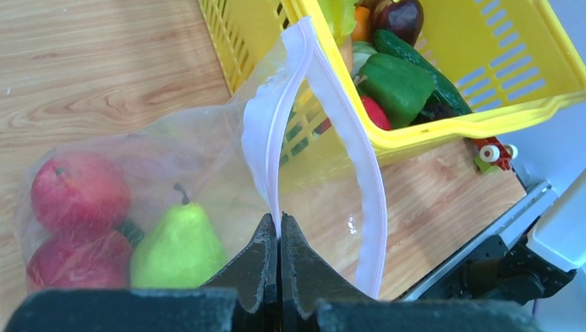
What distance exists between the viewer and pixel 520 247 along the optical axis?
43.6 cm

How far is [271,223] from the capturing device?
0.428 ft

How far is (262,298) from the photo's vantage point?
0.070 meters

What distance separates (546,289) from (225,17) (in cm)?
48.7

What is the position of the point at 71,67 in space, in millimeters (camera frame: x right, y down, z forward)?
(-253, -113, 412)

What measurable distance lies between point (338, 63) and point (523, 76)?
0.306 meters

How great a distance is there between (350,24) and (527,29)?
0.654 feet

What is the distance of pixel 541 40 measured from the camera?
0.410 m

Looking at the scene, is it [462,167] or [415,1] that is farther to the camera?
[462,167]

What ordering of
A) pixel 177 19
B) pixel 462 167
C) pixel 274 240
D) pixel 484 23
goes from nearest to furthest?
pixel 274 240 < pixel 484 23 < pixel 177 19 < pixel 462 167

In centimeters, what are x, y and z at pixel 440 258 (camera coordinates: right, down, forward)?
(21.6, 13.6, 53.5)

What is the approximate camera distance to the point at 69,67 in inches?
16.18

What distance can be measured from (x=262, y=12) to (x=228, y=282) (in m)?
0.293

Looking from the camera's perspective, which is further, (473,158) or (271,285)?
(473,158)

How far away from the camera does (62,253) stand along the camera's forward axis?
0.276 meters

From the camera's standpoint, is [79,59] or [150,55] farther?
[150,55]

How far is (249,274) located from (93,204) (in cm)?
26.0

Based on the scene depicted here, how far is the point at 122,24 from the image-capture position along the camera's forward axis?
0.457 m

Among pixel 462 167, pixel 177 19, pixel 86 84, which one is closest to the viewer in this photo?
pixel 86 84

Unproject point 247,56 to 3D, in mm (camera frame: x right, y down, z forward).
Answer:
(-49, -116, 390)

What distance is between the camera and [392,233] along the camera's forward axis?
513 mm

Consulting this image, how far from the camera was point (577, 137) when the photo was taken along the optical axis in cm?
64.6

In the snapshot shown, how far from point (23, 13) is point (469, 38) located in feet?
1.764
